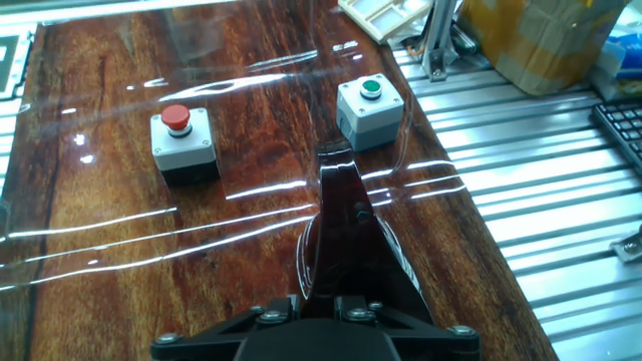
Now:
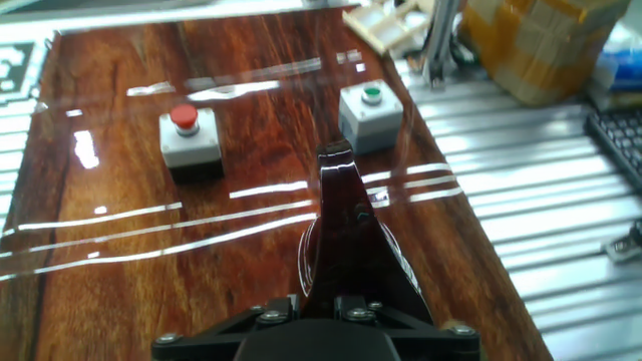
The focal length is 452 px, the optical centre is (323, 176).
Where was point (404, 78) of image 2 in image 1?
[404, 69]
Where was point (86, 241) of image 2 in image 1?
[78, 250]
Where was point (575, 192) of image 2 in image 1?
[582, 187]
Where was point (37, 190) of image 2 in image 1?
[25, 196]
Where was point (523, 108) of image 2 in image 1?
[526, 99]
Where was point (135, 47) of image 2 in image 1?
[124, 40]
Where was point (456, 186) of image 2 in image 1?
[460, 183]
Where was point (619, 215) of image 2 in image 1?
[628, 212]
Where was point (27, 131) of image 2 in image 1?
[13, 134]
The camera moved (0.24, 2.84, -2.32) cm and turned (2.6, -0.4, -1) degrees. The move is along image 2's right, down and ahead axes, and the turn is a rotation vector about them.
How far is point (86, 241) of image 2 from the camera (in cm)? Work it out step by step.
Match in image 1: (78, 250)
Lens distortion: small
Without the rotation = (78, 250) rotated by (-2.6, 0.4, 1) degrees = (79, 267)
Parallax in y = 267 - 241 = 26 px
Pixels from centre = 267 - 176 = 91 px
Depth = (focal length * move down - pixels from centre * move ahead) / parallax = (452 * 2.84 - 91 * (-2.32)) / 26 = (1283.68 - (-211.12)) / 26 = 1494.8 / 26 = 57.5 cm
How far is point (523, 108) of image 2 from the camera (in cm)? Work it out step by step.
Match in image 1: (526, 99)
Lens distortion: small
Without the rotation = (526, 99) rotated by (-2.6, 0.4, 1) degrees = (530, 123)
Parallax in y = 123 - 108 = 15 px
Pixels from centre = 123 - 176 = -53 px
Depth = (focal length * move down - pixels from centre * move ahead) / parallax = (452 * 2.84 - (-53) * (-2.32)) / 15 = (1283.68 - 122.96) / 15 = 1160.72 / 15 = 77.4 cm
